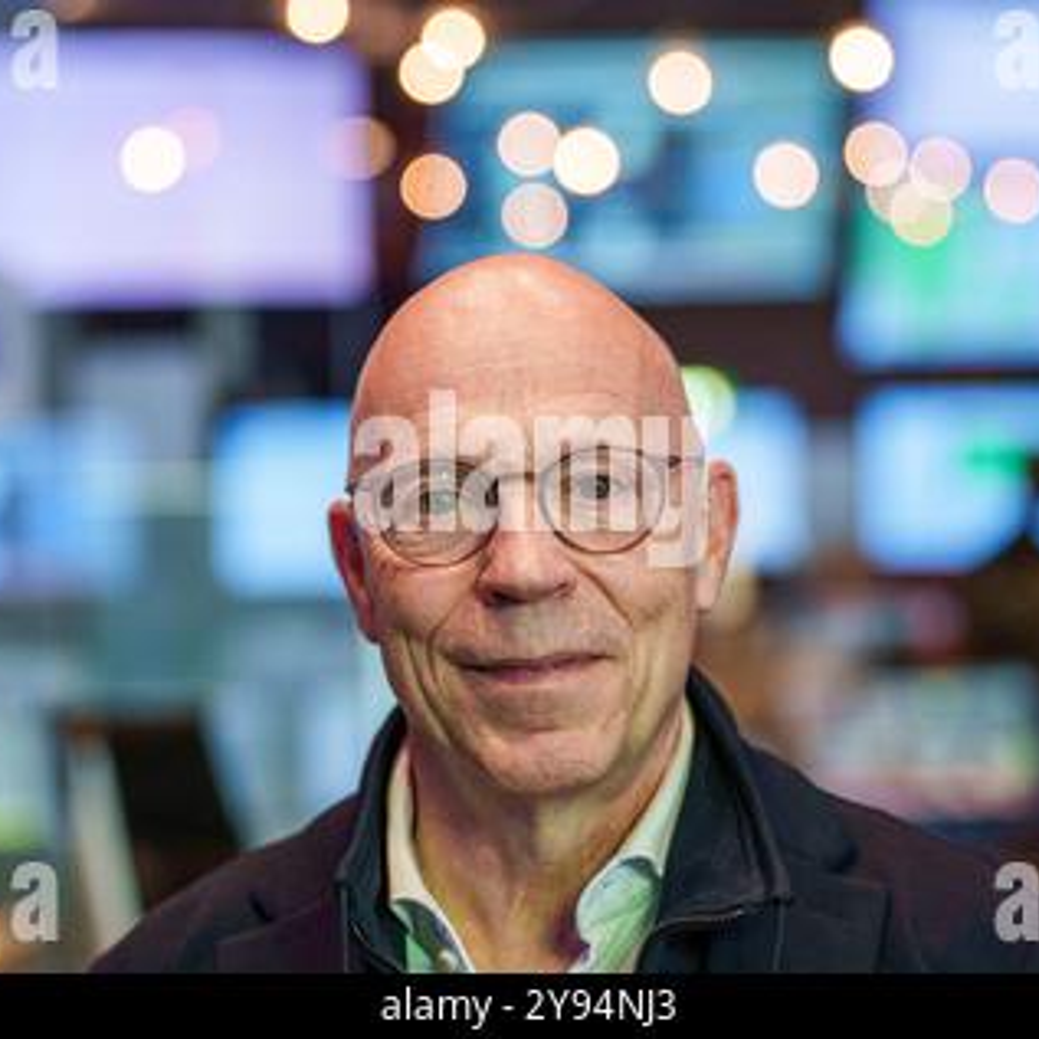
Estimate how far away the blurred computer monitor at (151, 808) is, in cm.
331.4
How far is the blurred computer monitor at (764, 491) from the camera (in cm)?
461.3
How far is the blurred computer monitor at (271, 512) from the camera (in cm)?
336.3
